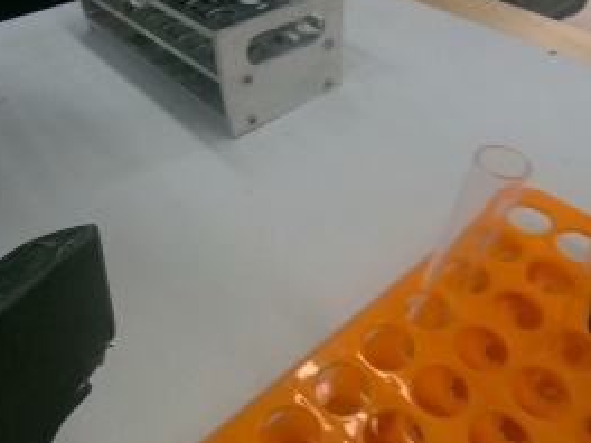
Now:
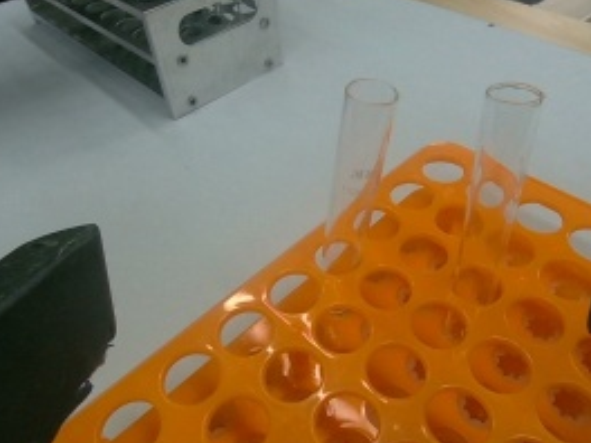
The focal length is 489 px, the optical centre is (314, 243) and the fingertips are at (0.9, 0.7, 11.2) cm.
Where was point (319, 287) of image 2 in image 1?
[411, 342]
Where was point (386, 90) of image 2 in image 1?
[518, 161]
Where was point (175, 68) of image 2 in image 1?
[240, 87]
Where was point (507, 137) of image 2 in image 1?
out of view
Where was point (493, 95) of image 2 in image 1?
out of view
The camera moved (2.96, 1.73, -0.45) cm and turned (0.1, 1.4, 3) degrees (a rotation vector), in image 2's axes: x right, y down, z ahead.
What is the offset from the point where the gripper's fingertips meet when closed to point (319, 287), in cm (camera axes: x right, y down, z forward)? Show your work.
In image 1: (411, 342)
Lens distortion: small
With the camera's turn undone = (411, 342) rotated by (-0.1, -1.4, -3) degrees = (404, 338)
Disparity in x = 404 - 319 = 85 px
Pixels from centre = 404 - 314 = 90 px
Depth = (focal length * move right - pixels from centre * move ahead) / disparity = (489 * 2.96 - 90 * (-0.45)) / 85 = (1447.44 - (-40.5)) / 85 = 1487.94 / 85 = 17.5 cm
Right of the camera = (x - centre x) * depth / focal length = (319 - 314) * 17.5 / 489 = 0.2 cm
Down from the camera = (y - centre y) * depth / focal length = (287 - 243) * 17.5 / 489 = 1.6 cm
Offset = (right, down, depth) - fingertips = (0.2, 1.6, 17.5) - (0.9, 0.7, 11.2) = (-0.7, 0.9, 6.3) cm
If I closed now, would that point be between the fingertips? no
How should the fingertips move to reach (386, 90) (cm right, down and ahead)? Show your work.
In image 1: (518, 161)
Lens distortion: small
With the camera's turn undone = (518, 161) rotated by (-0.1, -1.4, -3) degrees = (500, 153)
Disparity in x = 500 - 386 = 114 px
Pixels from centre = 500 - 314 = 186 px
Depth = (focal length * move right - pixels from centre * move ahead) / disparity = (489 * 2.96 - 186 * (-0.45)) / 114 = (1447.44 - (-83.7)) / 114 = 1531.14 / 114 = 13.4 cm
Right of the camera = (x - centre x) * depth / focal length = (386 - 314) * 13.4 / 489 = 2.0 cm
Down from the camera = (y - centre y) * depth / focal length = (90 - 243) * 13.4 / 489 = -4.2 cm
Offset = (right, down, depth) - fingertips = (2.0, -4.2, 13.4) - (0.9, 0.7, 11.2) = (1.1, -4.9, 2.2) cm
If I closed now, would that point be between the fingertips? no
